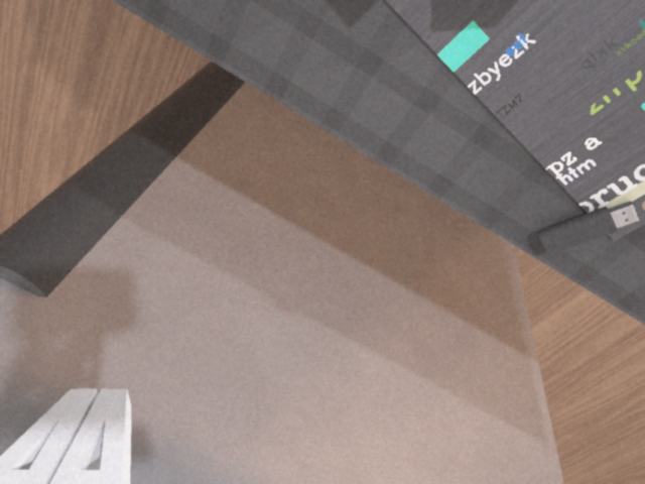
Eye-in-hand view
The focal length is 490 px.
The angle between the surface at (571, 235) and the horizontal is 0°.
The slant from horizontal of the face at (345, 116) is 0°.
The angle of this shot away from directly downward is 38°.
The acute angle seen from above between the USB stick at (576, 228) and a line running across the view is 34°.
